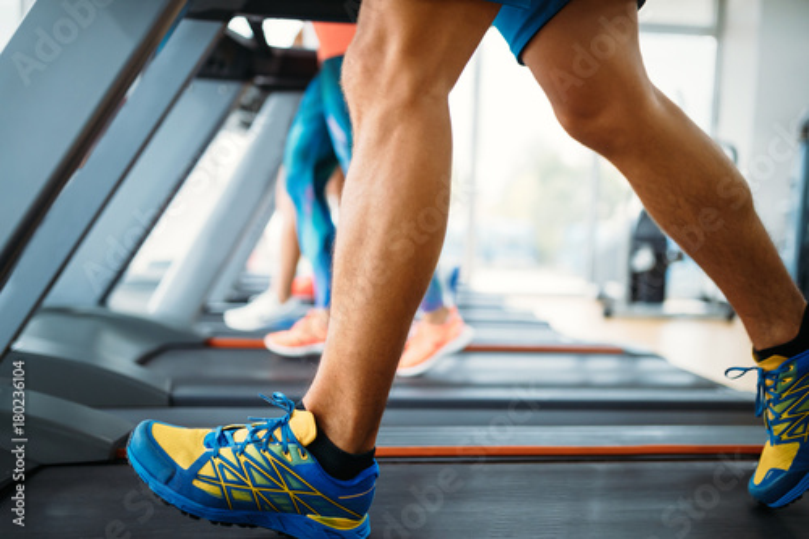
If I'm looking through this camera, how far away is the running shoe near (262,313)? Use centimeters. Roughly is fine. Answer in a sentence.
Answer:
The running shoe near (262,313) sits 298 cm from the camera.
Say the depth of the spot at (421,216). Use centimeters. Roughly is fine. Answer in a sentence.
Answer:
The spot at (421,216) appears at a camera distance of 129 cm.
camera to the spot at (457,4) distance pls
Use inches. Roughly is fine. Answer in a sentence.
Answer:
The estimated depth of the spot at (457,4) from the camera is 51 in.
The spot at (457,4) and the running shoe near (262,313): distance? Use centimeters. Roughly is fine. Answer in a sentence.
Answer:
The vector from the spot at (457,4) to the running shoe near (262,313) has a length of 183 cm.
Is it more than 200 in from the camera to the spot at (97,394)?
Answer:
No.
